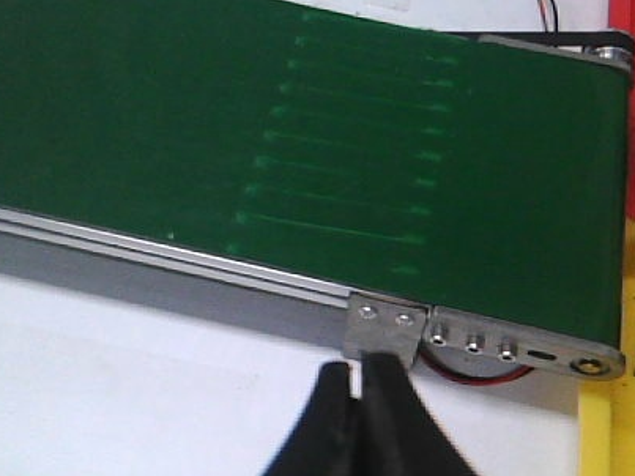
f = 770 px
From where the picture was taken, point (591, 122) is about 35.8 cm away.
The camera depth at point (520, 16) is 48.6 cm.
Point (487, 177) lies at roughly 34.2 cm from the camera.
Point (541, 468) is at a depth of 35.1 cm.
In camera coordinates, point (24, 397) has a depth of 36.1 cm.
Measured from the camera, point (462, 109) is 36.0 cm away.
